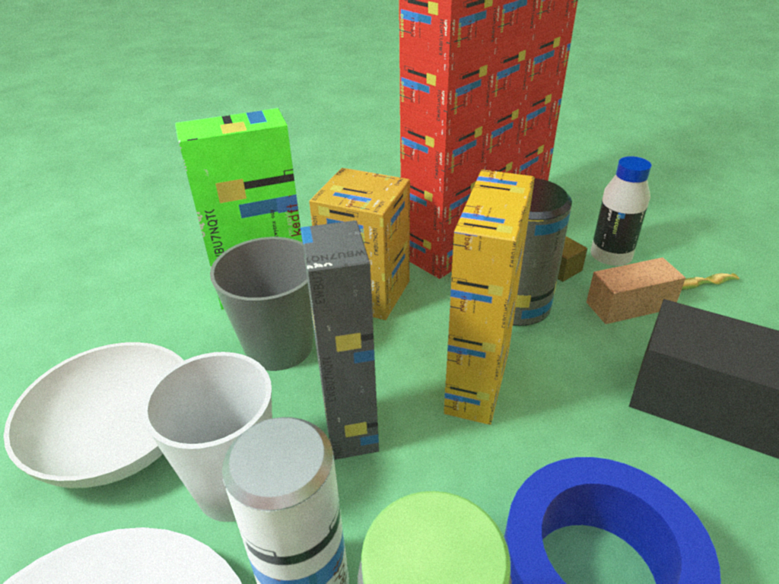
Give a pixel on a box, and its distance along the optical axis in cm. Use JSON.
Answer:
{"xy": [634, 290], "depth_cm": 53.5}

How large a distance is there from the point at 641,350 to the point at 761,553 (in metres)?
0.19

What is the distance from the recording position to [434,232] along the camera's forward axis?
1.911 ft

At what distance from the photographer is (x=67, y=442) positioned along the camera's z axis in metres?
0.46

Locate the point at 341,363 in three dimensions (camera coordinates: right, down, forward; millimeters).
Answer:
(-30, 45, 383)

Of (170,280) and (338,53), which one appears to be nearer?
(170,280)

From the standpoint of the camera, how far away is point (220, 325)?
22.14 inches

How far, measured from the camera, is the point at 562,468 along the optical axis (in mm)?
379

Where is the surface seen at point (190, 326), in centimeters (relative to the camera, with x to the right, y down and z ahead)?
(-18.7, 3.2, 56.2)

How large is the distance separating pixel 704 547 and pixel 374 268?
0.32m

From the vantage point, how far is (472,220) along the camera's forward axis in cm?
37.5

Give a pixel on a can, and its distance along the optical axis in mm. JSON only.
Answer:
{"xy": [287, 503], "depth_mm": 270}

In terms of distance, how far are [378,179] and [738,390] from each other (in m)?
0.33

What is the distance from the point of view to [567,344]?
0.53 m

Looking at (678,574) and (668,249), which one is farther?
(668,249)

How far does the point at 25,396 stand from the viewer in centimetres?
44.6

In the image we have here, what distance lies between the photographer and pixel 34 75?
1122 mm

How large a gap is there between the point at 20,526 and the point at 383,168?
56.8 cm

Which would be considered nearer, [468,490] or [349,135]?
[468,490]
